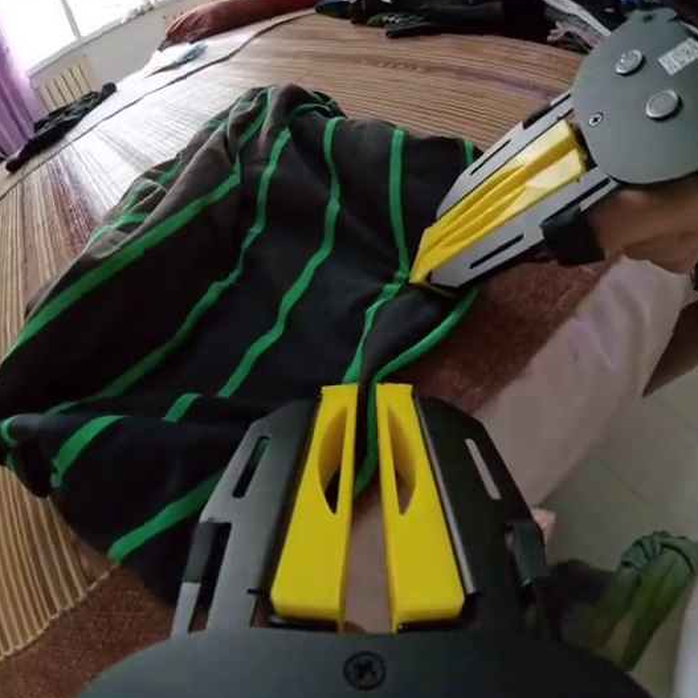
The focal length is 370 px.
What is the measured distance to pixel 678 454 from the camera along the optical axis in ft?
2.50

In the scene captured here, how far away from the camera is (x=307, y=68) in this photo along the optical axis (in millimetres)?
721

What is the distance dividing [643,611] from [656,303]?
14.09 inches

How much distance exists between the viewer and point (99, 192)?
57.1 cm

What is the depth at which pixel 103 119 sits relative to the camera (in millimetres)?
985

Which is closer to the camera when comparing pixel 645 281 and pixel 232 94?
pixel 645 281

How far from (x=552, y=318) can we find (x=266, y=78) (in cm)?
83.4

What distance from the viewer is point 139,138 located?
700 millimetres

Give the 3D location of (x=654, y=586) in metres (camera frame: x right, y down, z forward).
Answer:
(0.377, 0.281, 0.304)

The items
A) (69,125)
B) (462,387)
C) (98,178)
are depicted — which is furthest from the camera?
(69,125)

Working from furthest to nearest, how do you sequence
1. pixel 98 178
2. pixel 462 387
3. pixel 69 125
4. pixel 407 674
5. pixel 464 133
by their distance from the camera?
pixel 69 125 > pixel 98 178 > pixel 464 133 > pixel 462 387 > pixel 407 674

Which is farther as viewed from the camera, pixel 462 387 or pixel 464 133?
pixel 464 133

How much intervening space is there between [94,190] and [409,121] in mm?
573

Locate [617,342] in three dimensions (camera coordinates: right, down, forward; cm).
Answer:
(22.3, -1.1, 26.6)

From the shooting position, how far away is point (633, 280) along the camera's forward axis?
0.885 feet

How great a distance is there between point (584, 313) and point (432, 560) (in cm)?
26.1

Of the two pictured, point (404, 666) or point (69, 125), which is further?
point (69, 125)

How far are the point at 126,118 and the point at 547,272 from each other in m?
1.17

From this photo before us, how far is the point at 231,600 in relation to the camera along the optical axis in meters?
0.06

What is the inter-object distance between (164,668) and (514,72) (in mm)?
813

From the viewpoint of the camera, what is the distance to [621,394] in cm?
28.5

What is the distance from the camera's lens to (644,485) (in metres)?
0.75

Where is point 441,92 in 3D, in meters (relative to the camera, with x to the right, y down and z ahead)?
(0.142, -0.413, 0.517)
